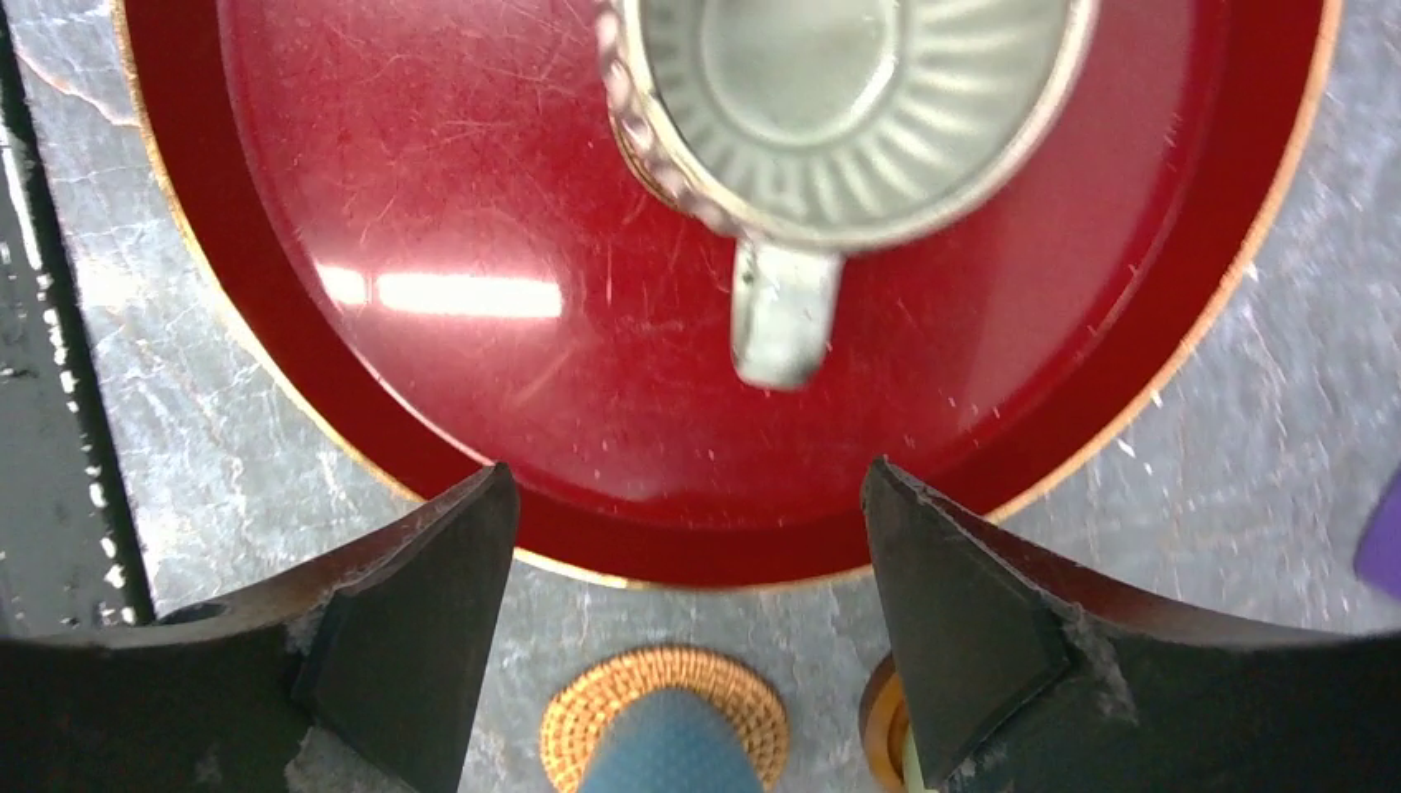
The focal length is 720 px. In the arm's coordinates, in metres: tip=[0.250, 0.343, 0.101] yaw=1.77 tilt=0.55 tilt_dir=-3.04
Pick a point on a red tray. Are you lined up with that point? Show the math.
Red tray: at (479, 296)
Spot straight below the gripper: (676, 362)
Offset right in the image ≈ -0.060 m
Offset up in the image ≈ 0.022 m
Image right, in the arm's axes = (cos(yaw), sin(yaw)) = (cos(1.77), sin(1.77)) = (-0.198, 0.980)
Image up, in the arm's axes = (-sin(yaw), cos(yaw)) = (-0.980, -0.198)
Move = offset right * image right + offset up * image up = -0.060 * (-0.198, 0.980) + 0.022 * (-0.980, -0.198) = (-0.010, -0.063) m
Goal = tip + move = (0.250, 0.343) + (-0.010, -0.063) = (0.240, 0.280) m
Length of the move = sqrt((-0.010)^2 + (-0.063)^2) = 0.064 m
Lined up (within 0.02 m)? 0.064 >= 0.02, so no
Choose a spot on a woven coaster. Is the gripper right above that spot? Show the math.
Woven coaster: at (625, 678)
Spot straight below the gripper: (676, 362)
Offset right in the image ≈ -0.021 m
Offset up in the image ≈ -0.125 m
Image right, in the arm's axes = (cos(yaw), sin(yaw)) = (cos(1.77), sin(1.77)) = (-0.198, 0.980)
Image up, in the arm's axes = (-sin(yaw), cos(yaw)) = (-0.980, -0.198)
Move = offset right * image right + offset up * image up = -0.021 * (-0.198, 0.980) + (-0.125) * (-0.980, -0.198) = (0.127, 0.004) m
Goal = tip + move = (0.250, 0.343) + (0.127, 0.004) = (0.377, 0.347) m
Length of the move = sqrt(0.127^2 + 0.004^2) = 0.127 m
Lined up (within 0.02 m)? 0.127 >= 0.02, so no
